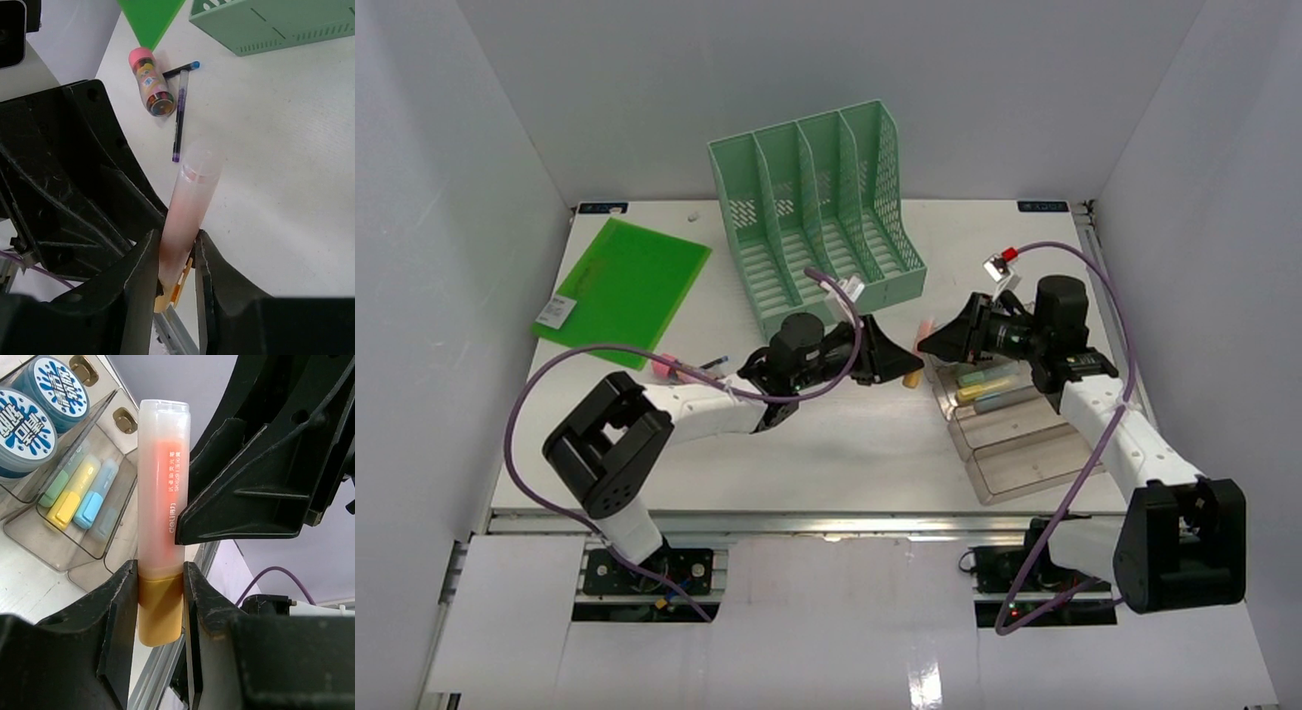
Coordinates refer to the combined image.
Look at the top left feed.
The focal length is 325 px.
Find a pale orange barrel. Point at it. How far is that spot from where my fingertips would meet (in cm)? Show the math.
Where the fingertips would meet: at (178, 237), depth ~ 14.9 cm
Pale orange barrel: at (190, 196), depth ~ 11.6 cm
Forward = object depth - fingertip depth = 11.6 - 14.9 = -3.3 cm
Right of the fingertips ~ 0.6 cm
Down from the fingertips ~ -1.8 cm
Distance = sqrt(forward**2 + right**2 + down**2) = sqrt((-3.3)**2 + 0.6**2 + (-1.8)**2) = 3.8 cm
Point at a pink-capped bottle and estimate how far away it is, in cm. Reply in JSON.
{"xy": [151, 80], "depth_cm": 48.7}
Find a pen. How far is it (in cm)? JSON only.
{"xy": [178, 113], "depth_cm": 48.0}
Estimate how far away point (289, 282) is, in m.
0.311
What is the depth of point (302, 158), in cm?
32.3
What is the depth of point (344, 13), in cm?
27.6
